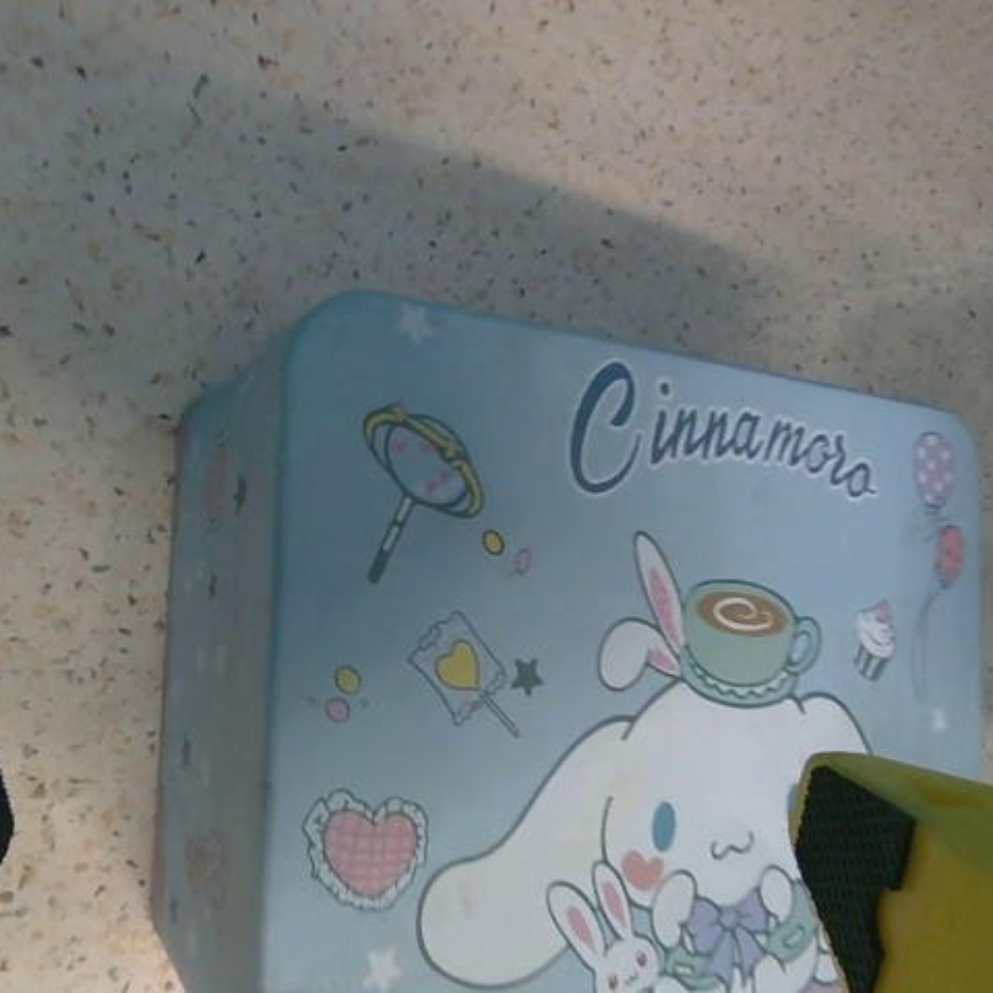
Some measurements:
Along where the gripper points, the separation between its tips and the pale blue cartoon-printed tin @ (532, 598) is 4 centimeters.
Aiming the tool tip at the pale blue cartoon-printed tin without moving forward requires 2 centimeters right and 0 centimeters up.
